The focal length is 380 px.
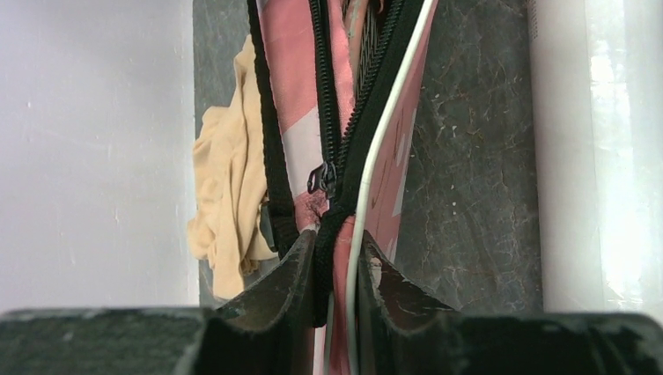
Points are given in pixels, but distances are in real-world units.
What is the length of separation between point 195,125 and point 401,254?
15.83 inches

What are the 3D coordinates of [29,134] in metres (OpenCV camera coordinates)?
(-0.366, -0.064, 0.468)

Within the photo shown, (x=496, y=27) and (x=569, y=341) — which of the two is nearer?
(x=569, y=341)

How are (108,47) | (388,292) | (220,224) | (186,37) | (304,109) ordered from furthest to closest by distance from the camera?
(186,37) > (108,47) > (220,224) > (304,109) > (388,292)

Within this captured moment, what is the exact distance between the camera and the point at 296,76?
0.494ft

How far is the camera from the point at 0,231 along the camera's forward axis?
442mm

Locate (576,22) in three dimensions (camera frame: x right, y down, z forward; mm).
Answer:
(127, -85, 192)

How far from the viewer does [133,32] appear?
1.848 ft

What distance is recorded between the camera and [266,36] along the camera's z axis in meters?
0.163

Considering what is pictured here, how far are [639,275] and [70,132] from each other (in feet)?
1.946

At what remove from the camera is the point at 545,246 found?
0.213 meters

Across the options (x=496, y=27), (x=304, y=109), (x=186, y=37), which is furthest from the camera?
(x=186, y=37)

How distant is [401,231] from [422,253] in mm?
27

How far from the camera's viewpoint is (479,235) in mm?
288

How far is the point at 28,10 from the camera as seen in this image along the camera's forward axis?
0.477 metres

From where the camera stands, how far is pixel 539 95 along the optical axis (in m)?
0.215

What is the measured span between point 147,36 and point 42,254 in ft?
1.104

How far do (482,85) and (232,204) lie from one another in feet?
0.921

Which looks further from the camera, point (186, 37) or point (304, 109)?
point (186, 37)

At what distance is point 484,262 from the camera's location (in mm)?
284

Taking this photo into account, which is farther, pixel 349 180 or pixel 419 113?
pixel 419 113

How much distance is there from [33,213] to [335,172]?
19.70 inches

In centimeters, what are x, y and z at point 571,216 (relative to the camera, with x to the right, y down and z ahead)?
(12.5, 1.5, 19.3)
